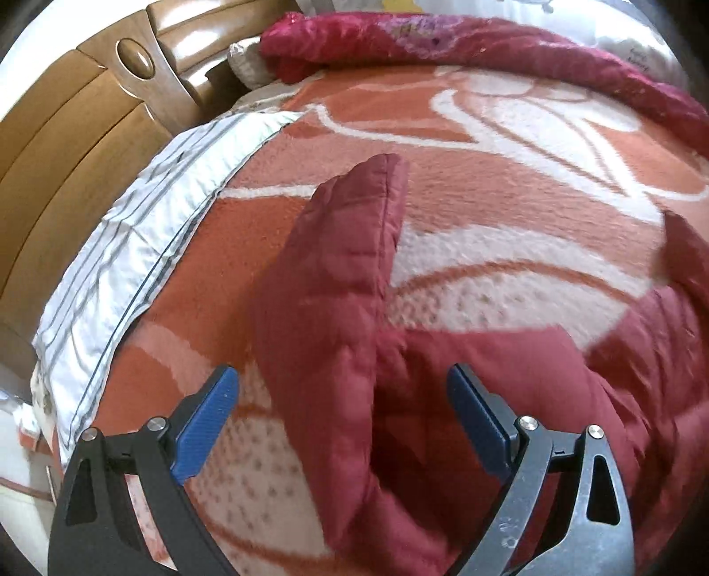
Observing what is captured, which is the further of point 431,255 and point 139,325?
point 139,325

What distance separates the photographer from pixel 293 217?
30.5 centimetres

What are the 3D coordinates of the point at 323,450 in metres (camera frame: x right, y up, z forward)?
(-0.008, -0.076, 0.114)

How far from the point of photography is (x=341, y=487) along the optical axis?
0.102 metres

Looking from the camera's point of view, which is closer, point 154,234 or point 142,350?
point 142,350

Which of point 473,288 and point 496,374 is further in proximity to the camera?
point 473,288

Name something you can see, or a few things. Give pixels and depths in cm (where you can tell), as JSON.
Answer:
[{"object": "wooden headboard", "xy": [66, 145]}, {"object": "striped white pillow", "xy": [133, 230], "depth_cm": 34.2}]

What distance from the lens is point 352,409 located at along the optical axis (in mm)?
117

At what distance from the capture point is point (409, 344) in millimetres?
149

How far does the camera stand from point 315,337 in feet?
0.477

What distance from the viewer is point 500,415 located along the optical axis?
72 millimetres

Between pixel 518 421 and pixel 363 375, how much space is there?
75 mm

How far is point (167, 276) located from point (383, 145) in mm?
347

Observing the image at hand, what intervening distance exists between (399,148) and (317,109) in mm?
256

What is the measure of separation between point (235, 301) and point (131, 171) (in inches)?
23.41

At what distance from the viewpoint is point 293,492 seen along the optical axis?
0.518ft

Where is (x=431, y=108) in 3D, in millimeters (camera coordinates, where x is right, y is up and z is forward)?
(149, 298, 359)

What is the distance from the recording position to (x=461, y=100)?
0.358 metres
